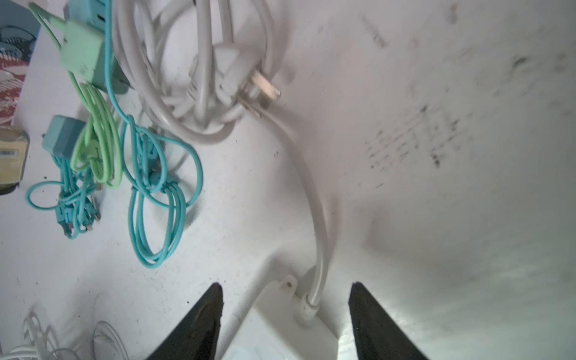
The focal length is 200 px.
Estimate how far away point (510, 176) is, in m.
0.087
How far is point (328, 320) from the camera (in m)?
0.124
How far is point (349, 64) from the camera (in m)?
0.112
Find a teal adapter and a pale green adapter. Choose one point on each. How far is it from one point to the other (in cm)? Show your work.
Teal adapter: at (64, 137), depth ≈ 20.4 cm
Pale green adapter: at (81, 52), depth ≈ 17.5 cm
Offset across the image ≈ 7.9 cm
Depth offset = 20.4 − 17.5 = 2.9 cm
Total distance = √(offset across the image² + depth offset²) = √(7.9² + 2.9²) = 8.4 cm
